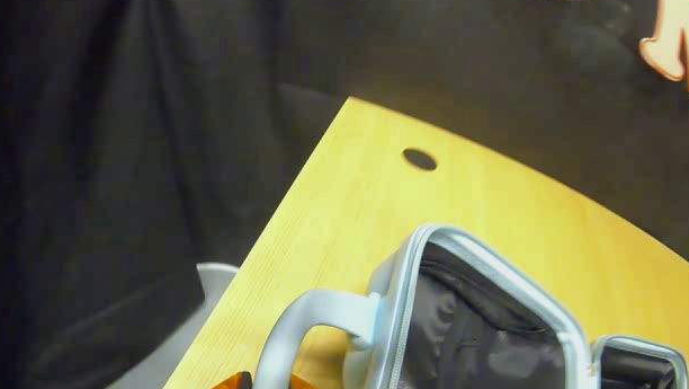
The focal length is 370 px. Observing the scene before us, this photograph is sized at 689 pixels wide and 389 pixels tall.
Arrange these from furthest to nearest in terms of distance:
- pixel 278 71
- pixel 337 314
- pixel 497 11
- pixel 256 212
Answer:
pixel 256 212 > pixel 278 71 > pixel 497 11 > pixel 337 314

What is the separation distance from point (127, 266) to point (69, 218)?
0.185 metres

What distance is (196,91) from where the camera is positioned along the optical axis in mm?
561

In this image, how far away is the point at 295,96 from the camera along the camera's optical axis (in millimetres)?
622

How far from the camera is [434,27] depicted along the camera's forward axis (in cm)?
49.4

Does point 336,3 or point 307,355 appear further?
point 336,3

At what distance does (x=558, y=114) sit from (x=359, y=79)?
0.358 meters

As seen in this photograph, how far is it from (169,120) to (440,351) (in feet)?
1.883

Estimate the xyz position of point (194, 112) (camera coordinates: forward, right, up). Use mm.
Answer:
(584, -258, 172)

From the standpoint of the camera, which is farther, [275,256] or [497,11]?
[497,11]

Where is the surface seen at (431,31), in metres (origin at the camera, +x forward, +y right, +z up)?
(0.499, 0.146, 0.287)

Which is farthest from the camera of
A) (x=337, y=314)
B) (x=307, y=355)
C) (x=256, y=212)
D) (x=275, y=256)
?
(x=256, y=212)

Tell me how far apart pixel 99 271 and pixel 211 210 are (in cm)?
28.7

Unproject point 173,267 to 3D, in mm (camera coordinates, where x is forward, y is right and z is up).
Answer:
(701, -367, -178)

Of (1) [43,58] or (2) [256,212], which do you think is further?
(2) [256,212]

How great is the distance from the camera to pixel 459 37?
19.57 inches

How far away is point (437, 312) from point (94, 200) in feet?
1.781

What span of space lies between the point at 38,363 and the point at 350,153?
73.7 centimetres

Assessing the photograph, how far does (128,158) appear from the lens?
0.524m

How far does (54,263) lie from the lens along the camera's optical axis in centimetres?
44.6

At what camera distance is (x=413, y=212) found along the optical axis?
0.461 m

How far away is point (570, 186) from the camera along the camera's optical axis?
2.074 feet

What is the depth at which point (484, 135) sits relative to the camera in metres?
0.611
